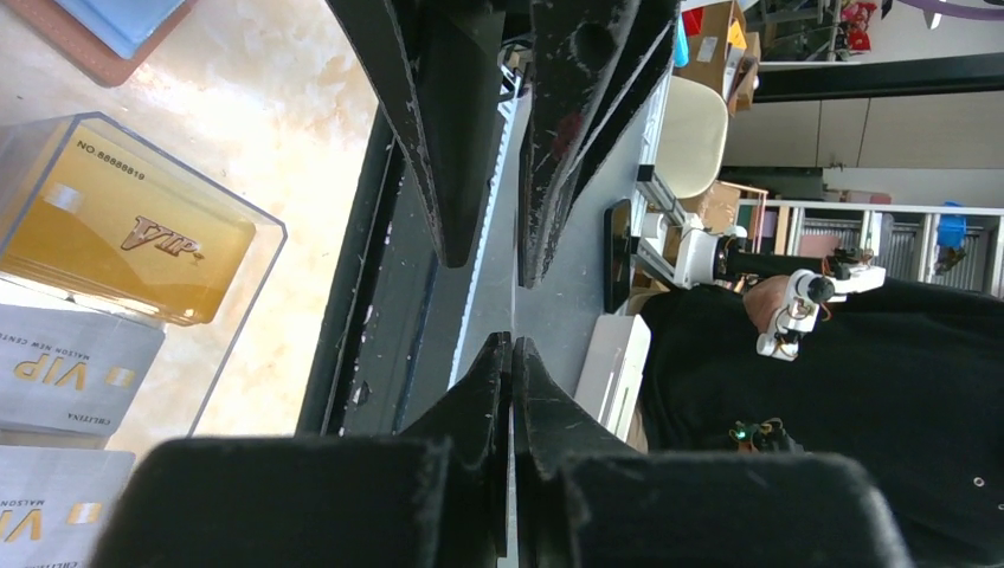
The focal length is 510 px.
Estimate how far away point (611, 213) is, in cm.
75.9
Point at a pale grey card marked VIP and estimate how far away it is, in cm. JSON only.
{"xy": [78, 354], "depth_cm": 23.4}
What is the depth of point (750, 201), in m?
3.702
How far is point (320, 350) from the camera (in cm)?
36.2
